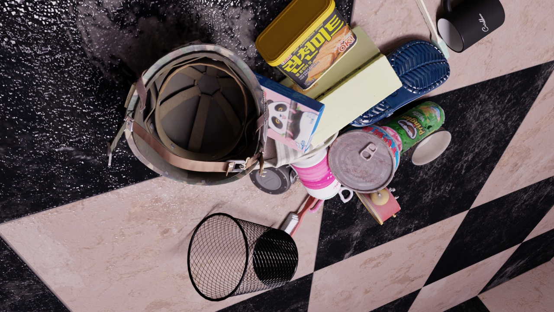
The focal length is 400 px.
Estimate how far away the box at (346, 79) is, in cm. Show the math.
Opposite edges: (311, 144), (400, 81)
Real span ≈ 18.7 cm
Span in the image = √((400 − 311)² + (144 − 81)²) = 109 px
Depth = focal length × real span ÷ span in the image = 400 × 18.7 ÷ 109 = 68.6 cm
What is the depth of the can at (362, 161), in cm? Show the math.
Opposite edges: (327, 160), (395, 160)
Real span ≈ 13.1 cm
Span in the image = 395 − 327 = 68 px
Depth = focal length × real span ÷ span in the image = 400 × 13.1 ÷ 68 = 77.1 cm
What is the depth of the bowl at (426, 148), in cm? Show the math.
Opposite edges: (411, 160), (451, 134)
Real span ≈ 11.8 cm
Span in the image = √((451 − 411)² + (160 − 134)²) = 48 px
Depth = focal length × real span ÷ span in the image = 400 × 11.8 ÷ 48 = 98.3 cm
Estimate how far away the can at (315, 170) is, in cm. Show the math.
Opposite edges: (309, 158), (328, 199)
Real span ≈ 9.7 cm
Span in the image = √((328 − 309)² + (199 − 158)²) = 45 px
Depth = focal length × real span ÷ span in the image = 400 × 9.7 ÷ 45 = 86.2 cm
